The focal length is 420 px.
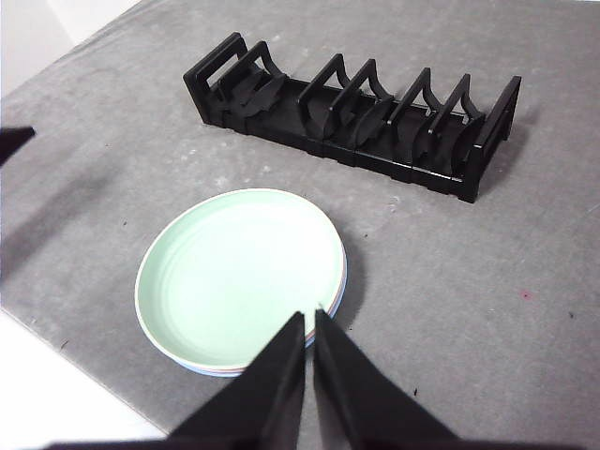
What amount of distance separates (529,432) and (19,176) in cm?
71.3

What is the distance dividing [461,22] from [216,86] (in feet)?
1.314

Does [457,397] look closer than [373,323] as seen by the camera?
Yes

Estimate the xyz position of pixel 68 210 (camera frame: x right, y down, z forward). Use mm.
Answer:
(-318, -18, 567)

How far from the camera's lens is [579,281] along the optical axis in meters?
0.376

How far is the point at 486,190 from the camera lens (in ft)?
1.505

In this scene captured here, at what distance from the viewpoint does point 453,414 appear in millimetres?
329

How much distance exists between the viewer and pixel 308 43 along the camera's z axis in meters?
0.721

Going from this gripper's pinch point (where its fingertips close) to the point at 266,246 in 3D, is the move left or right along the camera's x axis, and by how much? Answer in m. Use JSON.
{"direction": "left", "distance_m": 0.045}

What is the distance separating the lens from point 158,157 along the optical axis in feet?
1.975

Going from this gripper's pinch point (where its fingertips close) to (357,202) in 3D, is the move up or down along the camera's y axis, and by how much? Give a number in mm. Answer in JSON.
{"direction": "up", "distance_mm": 55}

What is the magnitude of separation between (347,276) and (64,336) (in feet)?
0.987

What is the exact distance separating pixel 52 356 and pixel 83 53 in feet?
2.207

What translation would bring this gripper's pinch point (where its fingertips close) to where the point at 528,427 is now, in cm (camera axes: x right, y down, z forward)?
(16.2, 12.2, 19.1)

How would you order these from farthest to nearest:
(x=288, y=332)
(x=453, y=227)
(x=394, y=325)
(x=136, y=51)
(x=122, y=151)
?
(x=136, y=51) → (x=122, y=151) → (x=453, y=227) → (x=394, y=325) → (x=288, y=332)

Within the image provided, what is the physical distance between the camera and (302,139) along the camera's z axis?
53.9 centimetres

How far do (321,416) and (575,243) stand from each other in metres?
0.382

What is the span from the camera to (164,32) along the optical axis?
2.806 ft

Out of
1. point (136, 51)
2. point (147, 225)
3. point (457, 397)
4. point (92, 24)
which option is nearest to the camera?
point (457, 397)

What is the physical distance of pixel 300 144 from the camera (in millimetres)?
549

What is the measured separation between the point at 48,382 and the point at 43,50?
4.835ft

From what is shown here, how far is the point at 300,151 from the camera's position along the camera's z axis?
0.554 metres

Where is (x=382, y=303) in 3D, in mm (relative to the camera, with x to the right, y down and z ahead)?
(70, 75, 399)

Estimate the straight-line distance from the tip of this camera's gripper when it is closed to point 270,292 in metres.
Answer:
0.300

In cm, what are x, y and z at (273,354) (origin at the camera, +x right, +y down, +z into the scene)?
(-0.8, 2.9, 9.4)

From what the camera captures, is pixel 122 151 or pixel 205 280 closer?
pixel 205 280
